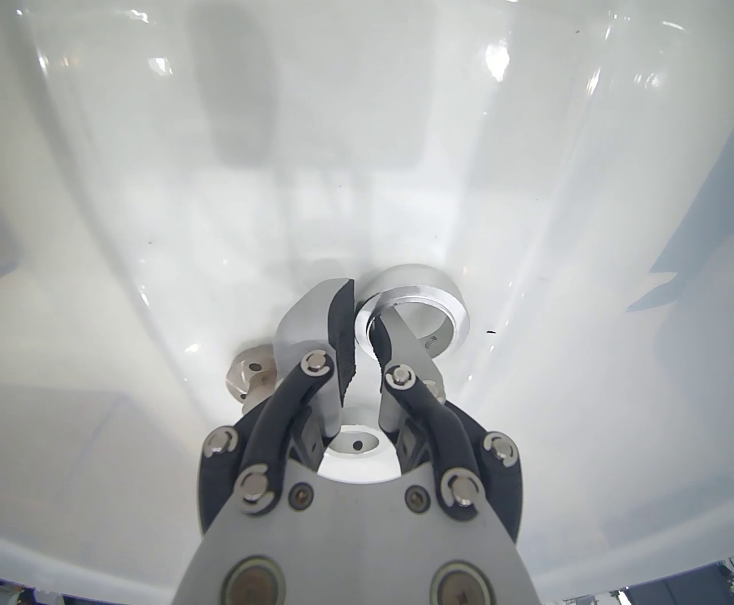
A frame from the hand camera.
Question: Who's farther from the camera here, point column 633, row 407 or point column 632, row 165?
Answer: Point column 633, row 407.

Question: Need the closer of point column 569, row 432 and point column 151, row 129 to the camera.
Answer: Point column 151, row 129.

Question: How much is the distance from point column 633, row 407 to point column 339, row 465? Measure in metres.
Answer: 0.243 m.

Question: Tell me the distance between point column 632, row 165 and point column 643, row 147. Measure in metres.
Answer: 0.006 m.

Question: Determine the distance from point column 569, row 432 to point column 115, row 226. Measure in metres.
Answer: 0.324 m.

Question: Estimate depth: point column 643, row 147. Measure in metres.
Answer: 0.086 m.

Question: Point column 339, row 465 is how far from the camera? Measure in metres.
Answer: 0.232 m.

